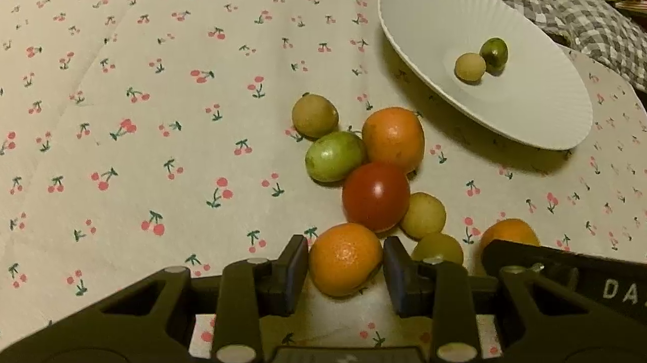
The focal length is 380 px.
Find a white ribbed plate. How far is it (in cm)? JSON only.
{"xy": [543, 110], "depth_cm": 29.6}
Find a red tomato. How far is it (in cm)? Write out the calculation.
Pixel: (376, 197)
Edge pixels: (342, 190), (409, 203)
Size in the image = √((409 - 342)² + (203 - 190)²) = 68 px
Physical size ≈ 3.6 cm
Distance from the camera = focal length × physical size / size in the image = 380 × 3.6 / 68 = 20.1 cm
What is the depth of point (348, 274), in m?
0.152
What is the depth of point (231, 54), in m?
0.256
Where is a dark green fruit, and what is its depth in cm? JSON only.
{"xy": [493, 55], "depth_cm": 31.3}
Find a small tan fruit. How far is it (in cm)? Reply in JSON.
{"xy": [468, 68], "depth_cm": 29.7}
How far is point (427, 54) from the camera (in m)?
0.301
